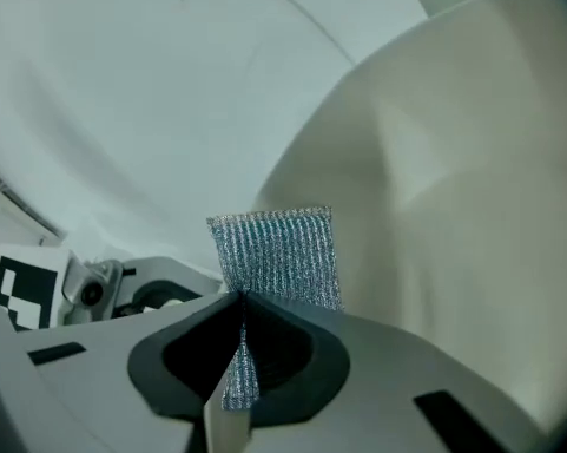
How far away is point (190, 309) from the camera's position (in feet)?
0.253

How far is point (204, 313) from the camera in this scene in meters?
0.077

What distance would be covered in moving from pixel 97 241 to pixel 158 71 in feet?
3.171

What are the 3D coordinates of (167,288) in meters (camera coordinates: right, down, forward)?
(-0.094, 0.055, 0.127)

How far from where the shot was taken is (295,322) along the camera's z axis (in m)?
0.077

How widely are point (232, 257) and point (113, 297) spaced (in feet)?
0.333

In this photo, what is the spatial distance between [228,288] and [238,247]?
0.031 metres

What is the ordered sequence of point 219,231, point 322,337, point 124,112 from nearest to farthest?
point 322,337
point 219,231
point 124,112

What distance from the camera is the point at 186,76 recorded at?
151 millimetres

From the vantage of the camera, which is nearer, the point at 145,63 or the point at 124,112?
the point at 145,63

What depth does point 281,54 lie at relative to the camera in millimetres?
138

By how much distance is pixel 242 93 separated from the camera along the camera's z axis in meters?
0.178

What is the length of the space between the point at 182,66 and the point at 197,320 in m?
0.255

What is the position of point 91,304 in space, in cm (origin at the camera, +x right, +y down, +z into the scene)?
(-13.2, 6.2, 7.8)

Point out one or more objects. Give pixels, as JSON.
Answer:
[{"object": "limp silver mesh scrubber", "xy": [276, 250]}]

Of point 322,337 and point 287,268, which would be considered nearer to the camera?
point 322,337

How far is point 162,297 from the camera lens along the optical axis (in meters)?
0.128

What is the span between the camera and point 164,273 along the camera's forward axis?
12.8cm
